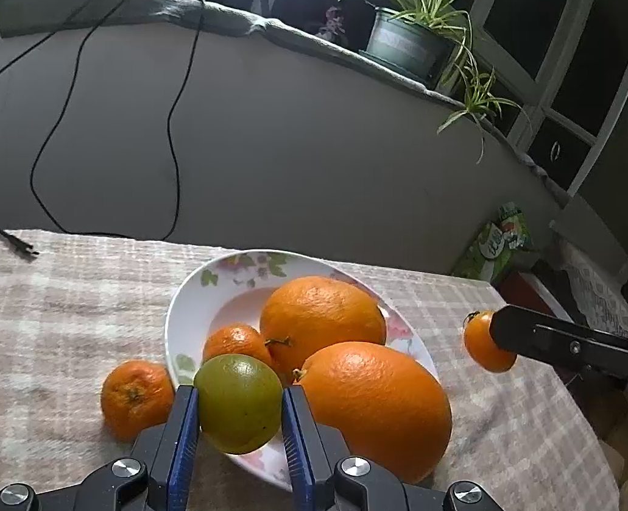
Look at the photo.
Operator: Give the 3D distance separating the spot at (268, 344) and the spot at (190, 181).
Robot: 419 millimetres
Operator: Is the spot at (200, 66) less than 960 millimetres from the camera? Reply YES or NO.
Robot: YES
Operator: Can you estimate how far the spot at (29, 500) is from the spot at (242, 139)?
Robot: 537 millimetres
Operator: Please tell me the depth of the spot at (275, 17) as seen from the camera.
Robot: 1087 millimetres
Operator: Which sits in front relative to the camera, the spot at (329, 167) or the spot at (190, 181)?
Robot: The spot at (190, 181)
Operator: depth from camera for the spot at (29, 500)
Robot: 48 millimetres
